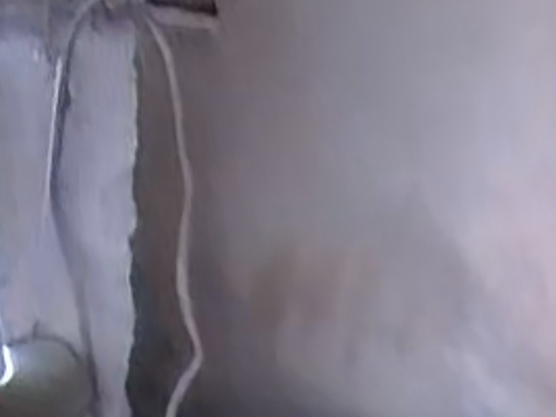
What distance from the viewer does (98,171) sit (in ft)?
3.113

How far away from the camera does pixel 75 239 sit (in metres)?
0.947

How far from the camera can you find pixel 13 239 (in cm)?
89.4

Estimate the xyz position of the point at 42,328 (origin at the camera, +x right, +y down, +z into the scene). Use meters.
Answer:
(-0.180, 0.092, 0.931)

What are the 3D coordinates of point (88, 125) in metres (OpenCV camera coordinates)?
(-0.143, -0.063, 0.921)

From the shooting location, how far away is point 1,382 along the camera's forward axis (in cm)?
82.9

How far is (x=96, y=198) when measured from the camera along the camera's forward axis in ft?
3.139

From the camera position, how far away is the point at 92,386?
0.949m

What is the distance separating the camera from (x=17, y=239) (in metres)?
0.896

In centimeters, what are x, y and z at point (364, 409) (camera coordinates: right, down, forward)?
(13.6, 32.1, 198.1)

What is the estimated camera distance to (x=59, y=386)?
2.939 ft

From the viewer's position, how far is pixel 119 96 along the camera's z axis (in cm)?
93.8
